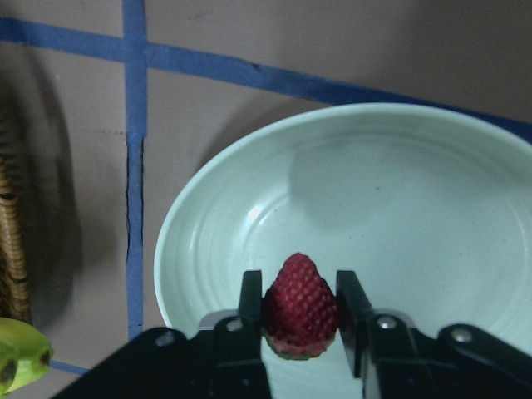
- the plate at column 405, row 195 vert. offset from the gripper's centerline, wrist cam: 37 mm up
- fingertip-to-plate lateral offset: 46 mm to the right
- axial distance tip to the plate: 20 mm
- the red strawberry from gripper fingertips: 24 mm
